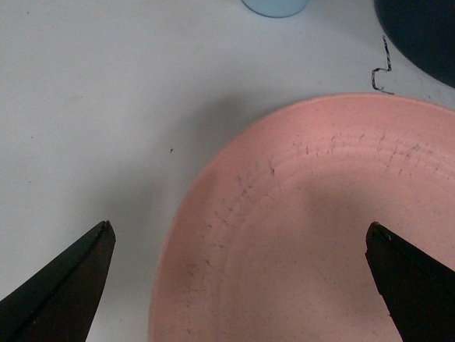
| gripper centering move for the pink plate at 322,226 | 0.055 m right, 0.047 m down |
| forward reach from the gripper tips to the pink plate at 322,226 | 0.051 m |
